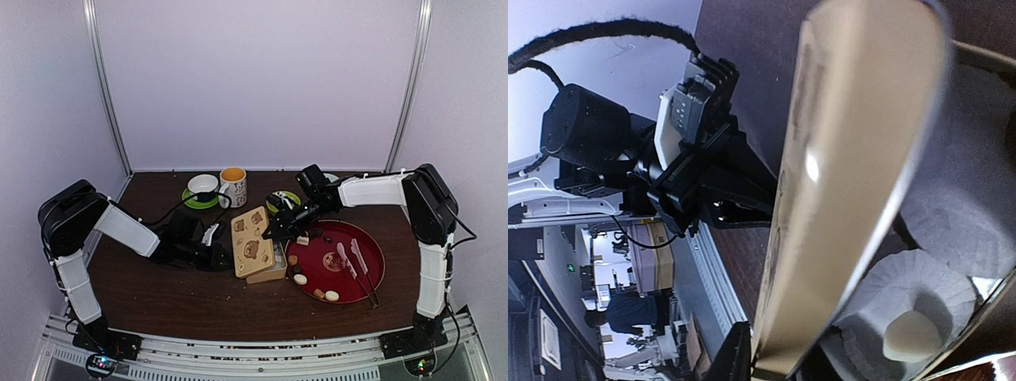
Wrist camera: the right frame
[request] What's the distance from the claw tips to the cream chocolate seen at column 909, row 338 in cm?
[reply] approximately 8.3 centimetres
